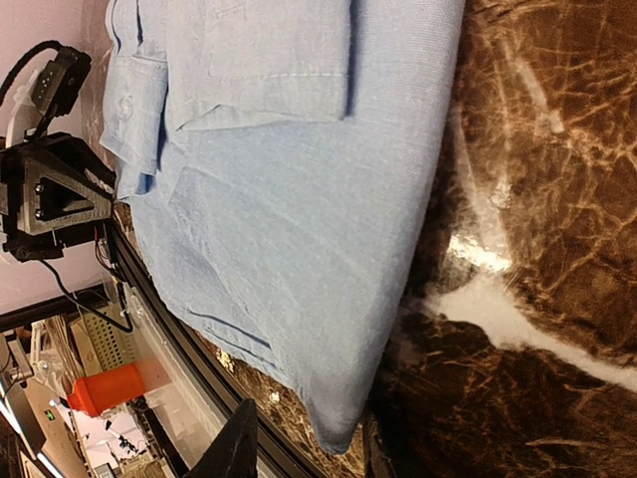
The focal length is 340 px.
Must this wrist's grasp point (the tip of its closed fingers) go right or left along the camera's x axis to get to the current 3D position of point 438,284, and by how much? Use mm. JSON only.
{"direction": "right", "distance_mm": 27}

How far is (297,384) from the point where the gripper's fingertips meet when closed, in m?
0.010

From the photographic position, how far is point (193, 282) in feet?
0.451

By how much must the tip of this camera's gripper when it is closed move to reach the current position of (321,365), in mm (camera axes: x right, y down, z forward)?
(3, -18, -6)

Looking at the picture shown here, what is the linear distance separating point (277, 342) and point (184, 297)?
59 millimetres

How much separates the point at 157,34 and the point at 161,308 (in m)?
0.211

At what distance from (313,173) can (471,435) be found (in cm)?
7.6

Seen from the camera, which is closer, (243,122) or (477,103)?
(477,103)

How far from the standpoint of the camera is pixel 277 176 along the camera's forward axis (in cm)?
9.0

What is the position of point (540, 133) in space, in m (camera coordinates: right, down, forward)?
(0.038, -0.017, 0.045)

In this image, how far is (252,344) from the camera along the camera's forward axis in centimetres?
11.7

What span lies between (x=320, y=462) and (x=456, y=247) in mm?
119

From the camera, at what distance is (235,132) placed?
10.2cm

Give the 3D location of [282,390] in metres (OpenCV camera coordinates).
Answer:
(-0.012, 0.064, 0.136)

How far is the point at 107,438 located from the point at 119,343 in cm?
262.3

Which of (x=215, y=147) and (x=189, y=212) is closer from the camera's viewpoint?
(x=215, y=147)

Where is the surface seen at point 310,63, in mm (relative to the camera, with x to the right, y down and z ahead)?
(0, -37, 65)

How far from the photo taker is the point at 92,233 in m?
0.440

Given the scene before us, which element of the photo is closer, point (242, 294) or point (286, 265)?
point (286, 265)

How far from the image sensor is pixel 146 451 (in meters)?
2.285

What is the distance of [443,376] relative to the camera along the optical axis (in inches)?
2.83

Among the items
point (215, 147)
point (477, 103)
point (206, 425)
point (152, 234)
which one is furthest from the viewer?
point (206, 425)

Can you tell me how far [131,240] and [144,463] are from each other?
2.700 meters

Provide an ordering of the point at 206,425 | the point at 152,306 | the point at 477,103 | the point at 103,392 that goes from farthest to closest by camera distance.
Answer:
the point at 103,392, the point at 152,306, the point at 206,425, the point at 477,103

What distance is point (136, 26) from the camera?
0.473 feet

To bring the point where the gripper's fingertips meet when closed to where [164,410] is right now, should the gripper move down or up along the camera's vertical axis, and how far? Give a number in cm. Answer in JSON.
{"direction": "down", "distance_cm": 22.4}

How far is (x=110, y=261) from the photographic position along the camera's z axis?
0.406 metres
